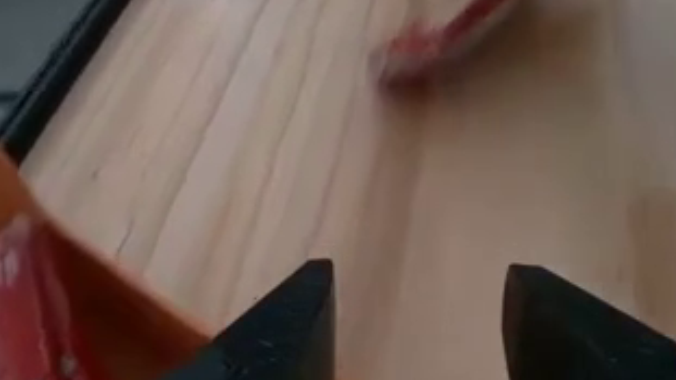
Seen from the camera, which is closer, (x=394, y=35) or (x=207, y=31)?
(x=394, y=35)

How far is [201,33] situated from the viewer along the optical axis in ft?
1.797

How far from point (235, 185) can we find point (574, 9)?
0.250 metres

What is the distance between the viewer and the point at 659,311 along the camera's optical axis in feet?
0.991

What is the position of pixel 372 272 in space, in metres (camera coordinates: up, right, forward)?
(-0.041, 0.018, 0.352)

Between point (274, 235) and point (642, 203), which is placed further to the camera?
point (274, 235)

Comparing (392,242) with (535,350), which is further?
(392,242)

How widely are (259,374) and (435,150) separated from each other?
33.9 cm

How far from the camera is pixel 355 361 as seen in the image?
32.1 centimetres

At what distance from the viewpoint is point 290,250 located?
37.5 cm

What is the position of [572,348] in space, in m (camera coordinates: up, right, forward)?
(-0.018, 0.026, 0.078)

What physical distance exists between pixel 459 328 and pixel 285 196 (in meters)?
0.133

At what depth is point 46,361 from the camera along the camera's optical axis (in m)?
0.256

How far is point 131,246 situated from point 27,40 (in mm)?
2548

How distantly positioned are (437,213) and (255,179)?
0.376 ft

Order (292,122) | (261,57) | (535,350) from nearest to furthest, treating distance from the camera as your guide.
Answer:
1. (535,350)
2. (292,122)
3. (261,57)

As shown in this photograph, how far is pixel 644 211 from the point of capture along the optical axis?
338 mm

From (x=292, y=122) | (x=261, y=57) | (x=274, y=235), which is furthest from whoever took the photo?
(x=261, y=57)

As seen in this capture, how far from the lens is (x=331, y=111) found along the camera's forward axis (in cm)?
44.6

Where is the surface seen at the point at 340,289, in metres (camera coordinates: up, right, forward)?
(-0.049, 0.001, 0.349)

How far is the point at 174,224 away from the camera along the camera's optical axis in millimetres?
408

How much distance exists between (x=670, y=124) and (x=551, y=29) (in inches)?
4.47

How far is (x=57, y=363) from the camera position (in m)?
0.261
